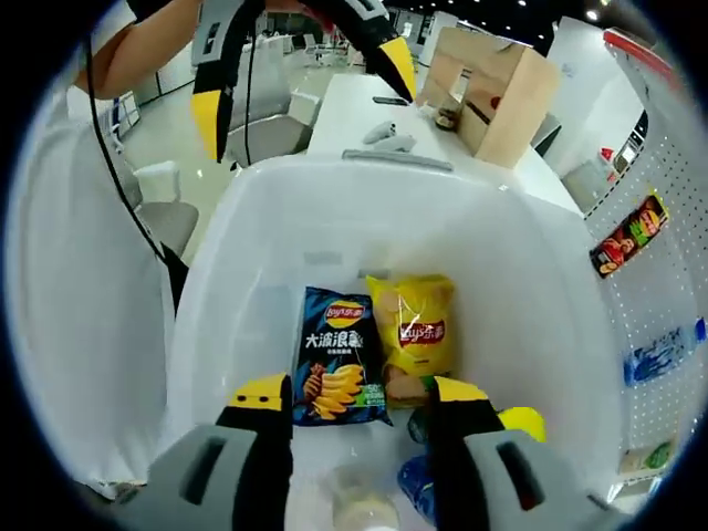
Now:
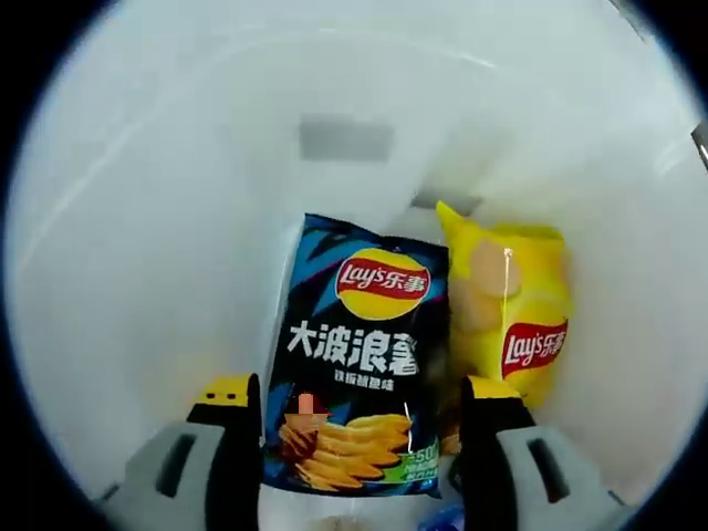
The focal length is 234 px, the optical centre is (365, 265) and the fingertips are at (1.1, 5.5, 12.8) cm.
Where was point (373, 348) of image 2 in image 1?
[342, 338]
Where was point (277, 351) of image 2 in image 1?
[300, 348]
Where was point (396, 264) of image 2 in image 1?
[349, 306]
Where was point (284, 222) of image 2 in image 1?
[297, 291]
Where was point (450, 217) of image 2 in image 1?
[372, 281]
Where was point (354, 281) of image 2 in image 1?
[332, 314]
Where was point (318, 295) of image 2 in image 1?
[317, 323]
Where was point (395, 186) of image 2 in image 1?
[347, 271]
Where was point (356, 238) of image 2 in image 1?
[332, 296]
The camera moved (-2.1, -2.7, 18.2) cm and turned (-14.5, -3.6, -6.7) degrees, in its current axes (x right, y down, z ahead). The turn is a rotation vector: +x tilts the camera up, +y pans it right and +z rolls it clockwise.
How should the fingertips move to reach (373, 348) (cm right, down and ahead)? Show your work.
In image 1: (342, 338)
Lens distortion: small
Corrected for the turn = (342, 338) rotated by (14.5, 3.6, 6.7) degrees = (353, 274)
Disparity in y = 274 - 348 = -74 px
Pixels from centre = 274 - 265 = 9 px
Depth = (focal length * move down - pixels from centre * move ahead) / disparity = (234 * (-2.7) - 9 * 18.2) / (-74) = (-631.8 - 163.8) / (-74) = -795.6 / (-74) = 10.8 cm
Right of the camera ≈ 0.4 cm
Down from the camera ≈ 4.0 cm
From the fingertips = (right, down, depth) - fingertips = (0.4, 4.0, 10.8) - (1.1, 5.5, 12.8) = (-0.7, -1.5, -2.0) cm
Would closing now pinch that exact spot? maybe
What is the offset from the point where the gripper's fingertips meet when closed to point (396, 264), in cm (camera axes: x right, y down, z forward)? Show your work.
In image 1: (349, 306)
Lens distortion: small
Corrected for the turn = (349, 306) rotated by (14.5, 3.6, 6.7) degrees = (363, 245)
Disparity in x = 363 - 396 = -33 px
Pixels from centre = 363 - 365 = -2 px
Depth = (focal length * move right - pixels from centre * move ahead) / disparity = (234 * (-2.1) - (-2) * 18.2) / (-33) = (-491.4 - (-36.4)) / (-33) = -455 / (-33) = 13.8 cm
Right of the camera = (x - centre x) * depth / focal length = (396 - 365) * 13.8 / 234 = 1.8 cm
Down from the camera = (y - centre y) * depth / focal length = (264 - 265) * 13.8 / 234 = -0.1 cm
From the fingertips = (right, down, depth) - fingertips = (1.8, -0.1, 13.8) - (1.1, 5.5, 12.8) = (0.7, -5.6, 1.0) cm
Would closing now pinch that exact spot? no
